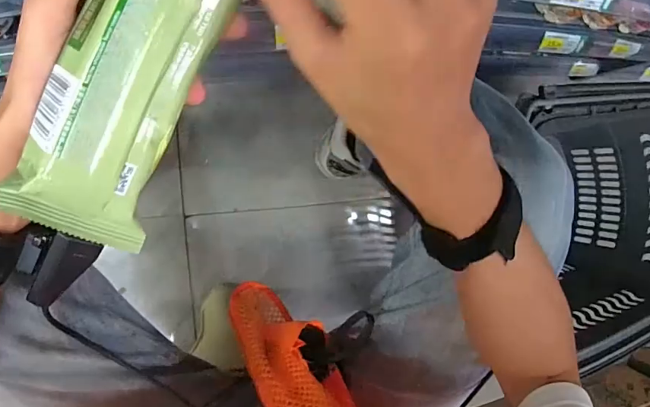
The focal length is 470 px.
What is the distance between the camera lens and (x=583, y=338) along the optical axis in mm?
632

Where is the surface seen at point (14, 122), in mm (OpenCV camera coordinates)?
(-134, -34, 169)

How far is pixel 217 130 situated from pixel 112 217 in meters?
0.583

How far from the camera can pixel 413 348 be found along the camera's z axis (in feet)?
1.322

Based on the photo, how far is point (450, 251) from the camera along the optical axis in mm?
260

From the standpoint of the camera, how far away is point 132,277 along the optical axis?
0.747m

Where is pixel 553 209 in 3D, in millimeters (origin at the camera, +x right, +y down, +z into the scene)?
(181, 8, 336)

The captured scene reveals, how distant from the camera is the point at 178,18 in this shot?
0.165 meters

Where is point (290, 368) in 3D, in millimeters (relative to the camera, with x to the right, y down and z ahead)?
(-26, 152, 414)

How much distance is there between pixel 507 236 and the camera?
0.247 metres

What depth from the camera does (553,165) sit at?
1.111 feet

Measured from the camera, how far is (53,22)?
155 millimetres

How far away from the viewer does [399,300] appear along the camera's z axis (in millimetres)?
403
